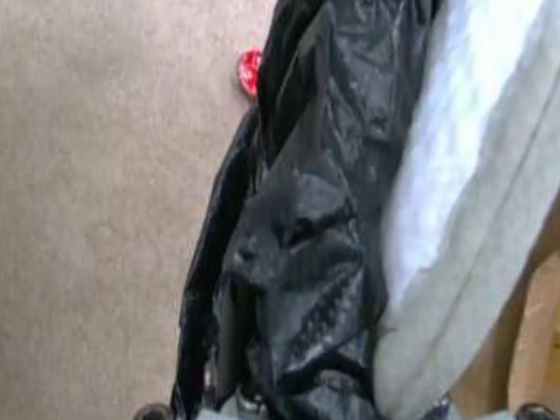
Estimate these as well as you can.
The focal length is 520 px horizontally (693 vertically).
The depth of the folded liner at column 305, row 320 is 9 cm.
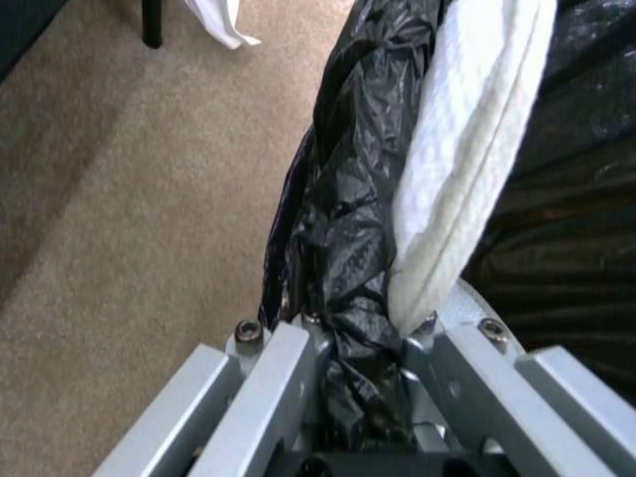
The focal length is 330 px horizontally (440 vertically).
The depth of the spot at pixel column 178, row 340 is 38 cm.
